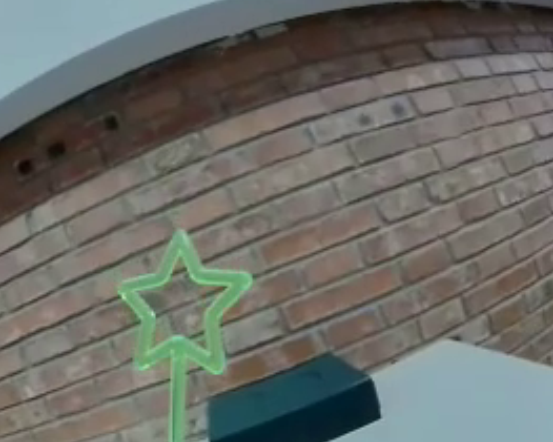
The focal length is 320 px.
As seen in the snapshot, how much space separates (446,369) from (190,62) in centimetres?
72.1

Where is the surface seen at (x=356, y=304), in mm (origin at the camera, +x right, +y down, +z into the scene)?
(152, 147, 591)

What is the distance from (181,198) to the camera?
563mm

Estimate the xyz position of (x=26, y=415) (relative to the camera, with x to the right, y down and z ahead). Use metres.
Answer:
(-0.483, 0.366, 0.408)

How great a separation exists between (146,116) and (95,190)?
170 mm

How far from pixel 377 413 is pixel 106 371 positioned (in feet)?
1.530

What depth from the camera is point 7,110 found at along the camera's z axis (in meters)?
0.431

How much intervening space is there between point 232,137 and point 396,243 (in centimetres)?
36.1

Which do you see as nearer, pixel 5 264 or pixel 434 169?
pixel 5 264

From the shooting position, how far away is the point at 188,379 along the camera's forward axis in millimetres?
500

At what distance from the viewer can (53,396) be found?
43.2 centimetres

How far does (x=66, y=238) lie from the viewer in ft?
1.655

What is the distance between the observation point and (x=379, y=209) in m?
0.635

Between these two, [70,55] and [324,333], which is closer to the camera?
[70,55]

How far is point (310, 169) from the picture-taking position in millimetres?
621

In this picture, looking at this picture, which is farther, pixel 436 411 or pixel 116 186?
pixel 116 186

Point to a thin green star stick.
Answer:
(177, 415)

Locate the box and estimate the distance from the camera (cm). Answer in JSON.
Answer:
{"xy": [293, 403], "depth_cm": 40.7}

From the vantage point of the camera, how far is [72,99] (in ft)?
1.835
